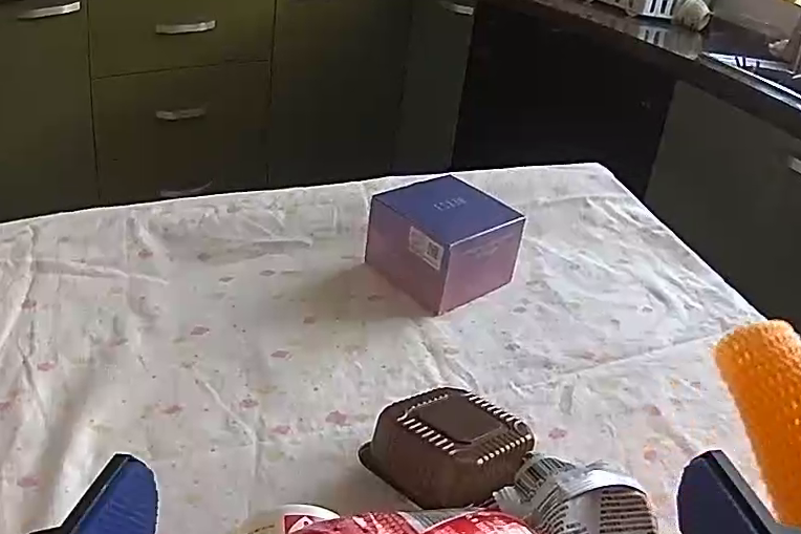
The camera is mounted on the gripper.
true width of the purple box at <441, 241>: 11 centimetres
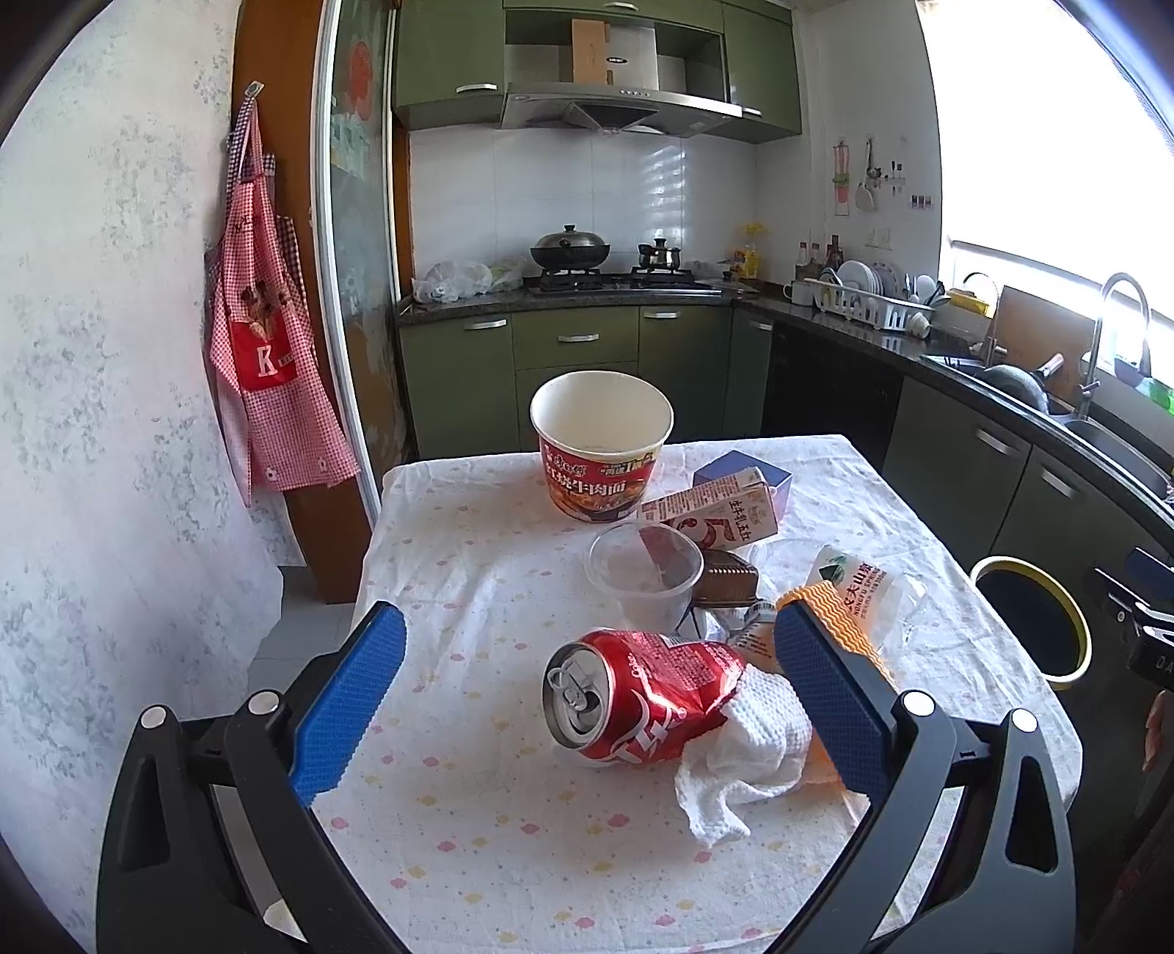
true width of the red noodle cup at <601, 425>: 12 centimetres
